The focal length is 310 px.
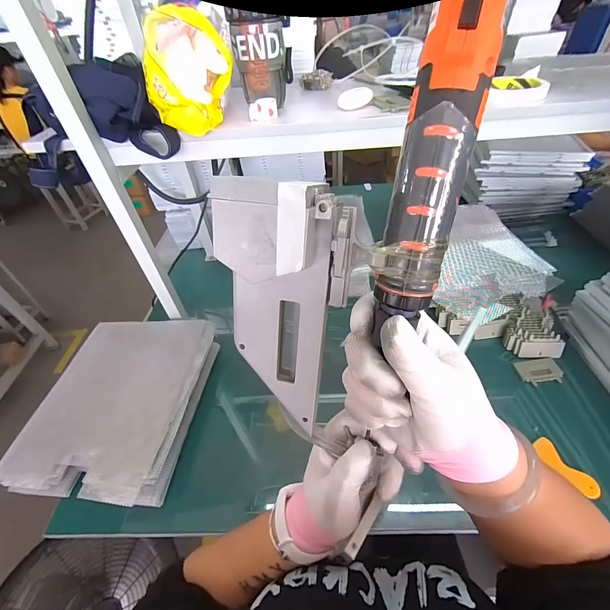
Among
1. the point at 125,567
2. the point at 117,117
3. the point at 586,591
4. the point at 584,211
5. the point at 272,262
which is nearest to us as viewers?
the point at 272,262

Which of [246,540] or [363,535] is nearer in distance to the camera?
[363,535]

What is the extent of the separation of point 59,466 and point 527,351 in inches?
36.49

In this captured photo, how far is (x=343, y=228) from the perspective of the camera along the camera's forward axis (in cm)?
16.9

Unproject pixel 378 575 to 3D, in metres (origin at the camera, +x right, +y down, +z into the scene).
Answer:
(0.069, 0.252, 0.293)

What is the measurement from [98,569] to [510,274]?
1252 mm

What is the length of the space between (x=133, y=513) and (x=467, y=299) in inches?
30.96

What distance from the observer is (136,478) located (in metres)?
0.512

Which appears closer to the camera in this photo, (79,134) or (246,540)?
(246,540)

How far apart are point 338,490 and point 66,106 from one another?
0.591m

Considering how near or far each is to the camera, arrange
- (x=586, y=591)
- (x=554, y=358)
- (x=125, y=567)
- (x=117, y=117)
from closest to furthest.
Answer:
(x=586, y=591) < (x=117, y=117) < (x=554, y=358) < (x=125, y=567)

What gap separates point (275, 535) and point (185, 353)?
0.444m

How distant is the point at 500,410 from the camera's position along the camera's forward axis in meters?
0.917

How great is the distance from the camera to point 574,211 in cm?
99.1

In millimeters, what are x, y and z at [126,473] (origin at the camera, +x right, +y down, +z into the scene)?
(-295, 278, 523)

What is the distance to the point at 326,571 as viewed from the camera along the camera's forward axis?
277 mm

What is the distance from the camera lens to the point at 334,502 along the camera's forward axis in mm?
239

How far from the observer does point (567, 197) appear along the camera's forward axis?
0.990 metres

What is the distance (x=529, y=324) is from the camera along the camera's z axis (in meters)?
0.678

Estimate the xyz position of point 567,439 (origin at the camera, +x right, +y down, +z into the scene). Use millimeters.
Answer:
(585, 300, 691)

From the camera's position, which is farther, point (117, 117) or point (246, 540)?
point (117, 117)

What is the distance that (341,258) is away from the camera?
18.2cm

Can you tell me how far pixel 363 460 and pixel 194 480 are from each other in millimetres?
502
